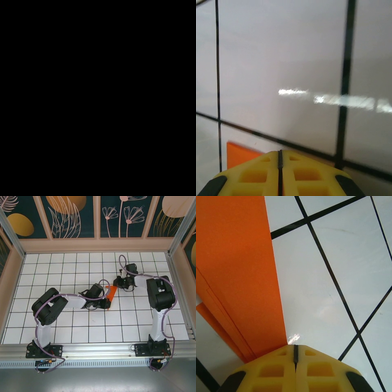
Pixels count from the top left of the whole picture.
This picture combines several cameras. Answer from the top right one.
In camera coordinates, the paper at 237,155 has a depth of 12 centimeters.
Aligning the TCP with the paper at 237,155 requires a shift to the left.
